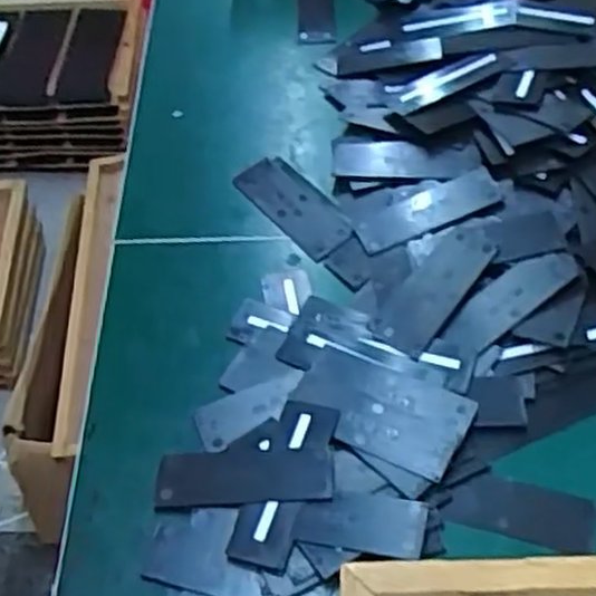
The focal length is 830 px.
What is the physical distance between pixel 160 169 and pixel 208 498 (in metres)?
0.263

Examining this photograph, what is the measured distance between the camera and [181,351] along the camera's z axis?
49.1cm

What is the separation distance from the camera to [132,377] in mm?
482

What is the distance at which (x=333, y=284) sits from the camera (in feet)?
1.683

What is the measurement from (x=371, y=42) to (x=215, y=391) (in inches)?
12.89

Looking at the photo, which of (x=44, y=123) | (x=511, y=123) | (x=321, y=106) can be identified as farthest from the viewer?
(x=44, y=123)

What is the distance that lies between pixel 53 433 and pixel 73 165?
73.0 cm

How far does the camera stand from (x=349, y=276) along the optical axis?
0.514 meters

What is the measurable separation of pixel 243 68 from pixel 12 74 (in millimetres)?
1014

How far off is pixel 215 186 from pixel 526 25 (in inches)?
10.22

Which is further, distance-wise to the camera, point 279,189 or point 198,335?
point 279,189

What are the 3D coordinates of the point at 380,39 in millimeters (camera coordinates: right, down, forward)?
(64, -199, 658)

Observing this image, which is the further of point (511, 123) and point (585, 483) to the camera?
point (511, 123)

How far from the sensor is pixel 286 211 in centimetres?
55.5

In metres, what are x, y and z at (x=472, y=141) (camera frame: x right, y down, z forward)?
(0.117, -0.104, 0.562)

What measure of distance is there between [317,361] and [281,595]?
0.136 meters

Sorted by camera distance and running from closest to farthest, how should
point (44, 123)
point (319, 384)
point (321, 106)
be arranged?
1. point (319, 384)
2. point (321, 106)
3. point (44, 123)

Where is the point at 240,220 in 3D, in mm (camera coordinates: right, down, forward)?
(-38, -51, 555)

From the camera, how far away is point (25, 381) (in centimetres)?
107.5

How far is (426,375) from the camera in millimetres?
458

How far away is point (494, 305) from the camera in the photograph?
0.479 meters

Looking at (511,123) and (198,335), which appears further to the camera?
(511,123)

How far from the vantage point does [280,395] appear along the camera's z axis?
0.463 m
